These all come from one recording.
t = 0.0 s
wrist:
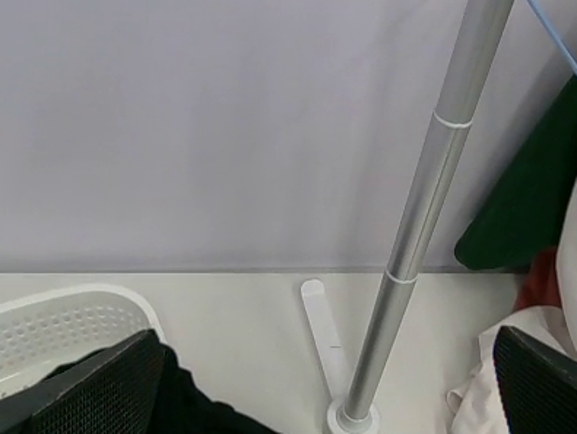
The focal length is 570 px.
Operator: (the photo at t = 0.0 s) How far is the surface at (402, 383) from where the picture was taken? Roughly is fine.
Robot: 60 centimeters.
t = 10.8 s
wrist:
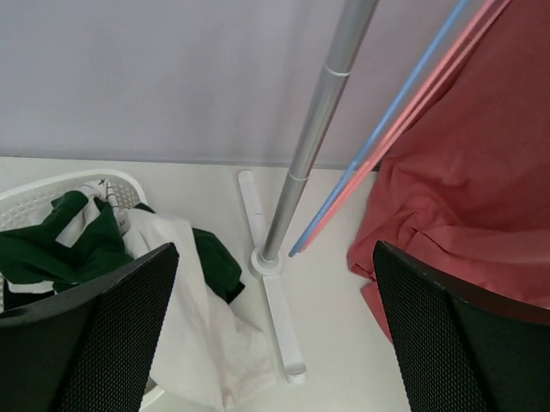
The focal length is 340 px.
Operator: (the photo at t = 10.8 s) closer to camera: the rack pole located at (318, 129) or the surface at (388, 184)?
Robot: The rack pole located at (318, 129).
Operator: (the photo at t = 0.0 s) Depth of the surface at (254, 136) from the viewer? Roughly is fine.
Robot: 59 centimeters.
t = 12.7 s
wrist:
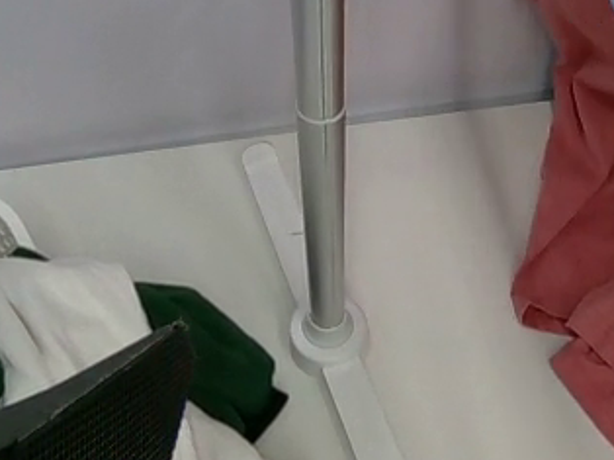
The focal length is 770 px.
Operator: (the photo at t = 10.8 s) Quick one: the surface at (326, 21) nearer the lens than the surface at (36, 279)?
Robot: No.
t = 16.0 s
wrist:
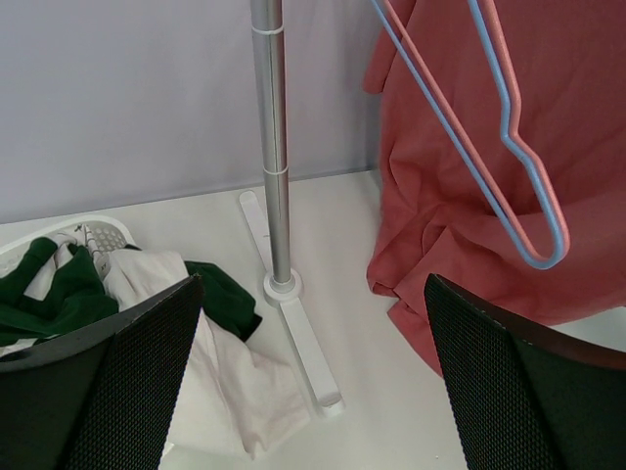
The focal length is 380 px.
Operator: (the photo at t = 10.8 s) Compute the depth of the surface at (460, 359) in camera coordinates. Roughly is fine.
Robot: 8 centimeters.
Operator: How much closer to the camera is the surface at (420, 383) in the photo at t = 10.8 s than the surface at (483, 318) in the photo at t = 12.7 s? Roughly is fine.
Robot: 46 centimeters.
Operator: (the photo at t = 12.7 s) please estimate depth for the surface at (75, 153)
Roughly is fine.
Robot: 70 centimeters.
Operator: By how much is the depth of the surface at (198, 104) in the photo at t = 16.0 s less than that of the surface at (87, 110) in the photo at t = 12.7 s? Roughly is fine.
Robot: 12 centimeters.
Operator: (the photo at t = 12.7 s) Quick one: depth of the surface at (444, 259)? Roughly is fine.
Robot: 60 centimeters.
